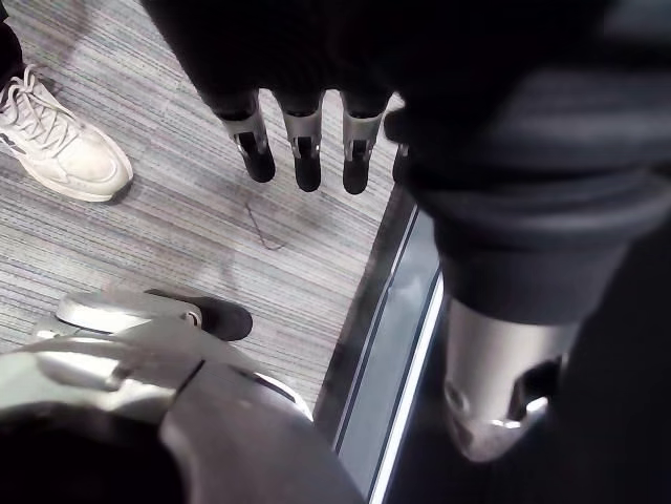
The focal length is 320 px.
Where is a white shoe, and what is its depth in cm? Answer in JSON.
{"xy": [59, 147], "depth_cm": 42.6}
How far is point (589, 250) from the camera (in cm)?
6.4
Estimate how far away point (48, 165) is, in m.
0.428
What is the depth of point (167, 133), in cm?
53.1
